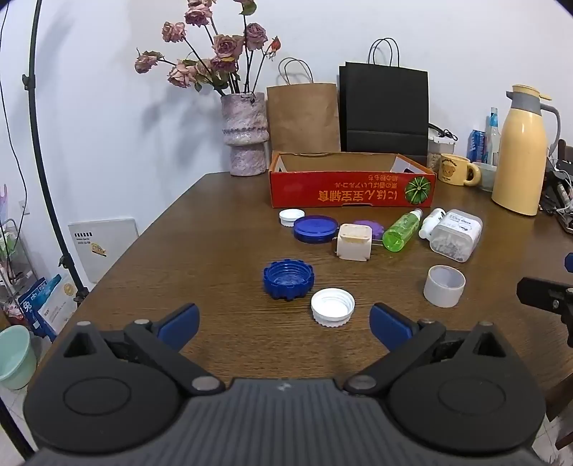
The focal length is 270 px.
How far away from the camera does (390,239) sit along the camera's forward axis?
0.34 metres

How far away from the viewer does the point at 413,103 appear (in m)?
0.63

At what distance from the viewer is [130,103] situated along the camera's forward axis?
0.74 m

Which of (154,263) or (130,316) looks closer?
(130,316)

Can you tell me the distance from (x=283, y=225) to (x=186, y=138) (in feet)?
1.92

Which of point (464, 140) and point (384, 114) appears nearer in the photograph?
point (384, 114)

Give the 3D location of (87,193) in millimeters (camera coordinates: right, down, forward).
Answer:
(-825, -193, 885)

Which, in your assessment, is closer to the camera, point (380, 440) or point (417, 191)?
point (380, 440)

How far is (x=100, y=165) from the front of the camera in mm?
835

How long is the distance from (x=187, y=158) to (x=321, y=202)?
56.1 centimetres

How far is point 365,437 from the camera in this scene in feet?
0.13

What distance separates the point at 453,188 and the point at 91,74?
4.232 feet

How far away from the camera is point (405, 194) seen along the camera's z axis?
479 millimetres

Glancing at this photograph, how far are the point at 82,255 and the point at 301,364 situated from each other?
4.242 feet

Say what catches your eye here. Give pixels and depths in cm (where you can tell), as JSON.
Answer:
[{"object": "plain white wall", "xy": [358, 32], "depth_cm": 62.8}, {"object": "brown wooden table", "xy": [214, 229], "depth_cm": 43.6}, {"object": "black paper bag", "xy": [384, 107], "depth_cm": 64.4}, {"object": "brown paper bag", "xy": [303, 117], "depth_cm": 71.3}, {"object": "black light stand", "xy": [35, 143]}]

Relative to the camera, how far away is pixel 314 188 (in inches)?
18.96

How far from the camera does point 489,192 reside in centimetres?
59.7

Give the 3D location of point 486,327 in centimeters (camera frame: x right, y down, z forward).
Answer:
(7.3, 3.2, 7.3)
